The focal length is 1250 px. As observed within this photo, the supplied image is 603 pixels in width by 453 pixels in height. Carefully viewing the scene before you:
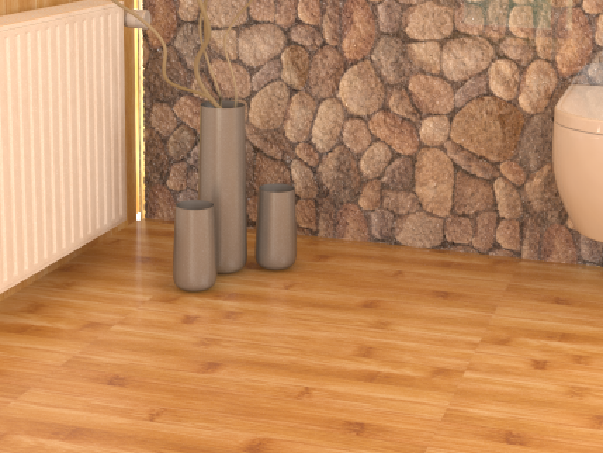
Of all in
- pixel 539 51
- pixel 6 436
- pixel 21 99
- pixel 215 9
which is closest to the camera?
pixel 6 436

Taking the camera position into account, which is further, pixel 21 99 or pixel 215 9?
pixel 215 9

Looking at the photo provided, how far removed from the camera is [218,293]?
3.18m

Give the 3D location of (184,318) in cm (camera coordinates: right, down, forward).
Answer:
(-28, 22, 300)

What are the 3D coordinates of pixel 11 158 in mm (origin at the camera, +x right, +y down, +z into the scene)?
(-652, -155, 2832)

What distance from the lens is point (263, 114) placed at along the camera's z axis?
3599mm

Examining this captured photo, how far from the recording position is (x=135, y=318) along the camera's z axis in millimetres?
2997

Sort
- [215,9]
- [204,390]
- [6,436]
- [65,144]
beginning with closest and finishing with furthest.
[6,436], [204,390], [65,144], [215,9]

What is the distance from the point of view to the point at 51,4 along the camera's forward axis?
10.4 ft

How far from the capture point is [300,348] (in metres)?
2.83

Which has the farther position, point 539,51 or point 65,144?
point 539,51

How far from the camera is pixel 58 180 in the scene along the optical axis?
3.05 metres

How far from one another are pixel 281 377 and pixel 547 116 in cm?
116

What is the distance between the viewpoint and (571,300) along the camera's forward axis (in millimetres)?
3172

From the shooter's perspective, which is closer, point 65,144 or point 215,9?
point 65,144

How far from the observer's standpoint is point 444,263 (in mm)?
3451

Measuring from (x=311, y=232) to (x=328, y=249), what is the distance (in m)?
0.11

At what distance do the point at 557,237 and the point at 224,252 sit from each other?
921 millimetres

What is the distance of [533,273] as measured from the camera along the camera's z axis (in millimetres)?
3378

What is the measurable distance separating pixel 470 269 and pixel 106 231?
988 millimetres

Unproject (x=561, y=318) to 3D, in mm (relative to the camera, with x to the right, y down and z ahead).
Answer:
(636, 225, 3041)

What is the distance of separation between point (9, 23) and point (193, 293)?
0.83 meters

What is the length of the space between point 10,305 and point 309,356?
0.79m
